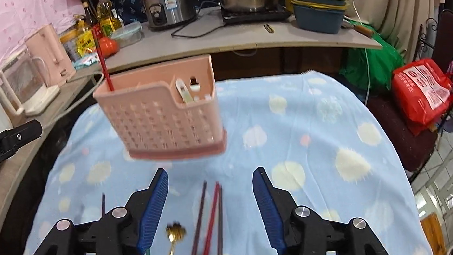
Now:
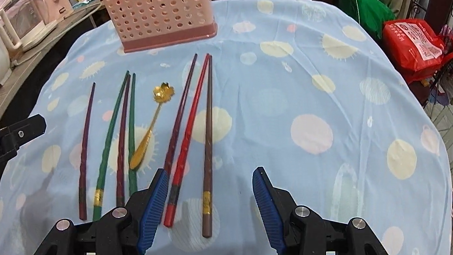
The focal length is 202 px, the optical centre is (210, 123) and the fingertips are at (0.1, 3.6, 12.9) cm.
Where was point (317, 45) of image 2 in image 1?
[330, 164]
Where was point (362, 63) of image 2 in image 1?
[372, 185]
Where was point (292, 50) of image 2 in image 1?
[304, 178]
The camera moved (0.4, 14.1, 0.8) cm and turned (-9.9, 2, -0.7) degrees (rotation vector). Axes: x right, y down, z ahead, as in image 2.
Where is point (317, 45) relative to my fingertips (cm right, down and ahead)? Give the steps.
Same point in image 1: (330, 164)
Lens distortion: too large to triangulate
Estimated depth ≈ 26.7 cm
Right of the camera ≈ 16.9 cm
Down from the camera ≈ -12.3 cm
From the fingertips = (right, down, depth) − fingertips = (16.9, -12.3, 26.7) − (0.1, 3.6, 12.9) = (16.8, -15.9, 13.8) cm
If I closed now, would that point be between the fingertips? no
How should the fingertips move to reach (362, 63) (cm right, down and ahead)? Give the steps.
Same point in image 1: (372, 185)
Lens distortion: too large to triangulate
Estimated depth ≈ 22.3 cm
Right of the camera ≈ 22.1 cm
Down from the camera ≈ -8.8 cm
From the fingertips = (right, down, depth) − fingertips = (22.1, -8.8, 22.3) − (0.1, 3.6, 12.9) = (22.0, -12.4, 9.4) cm
If I closed now, would that point be between the fingertips? no
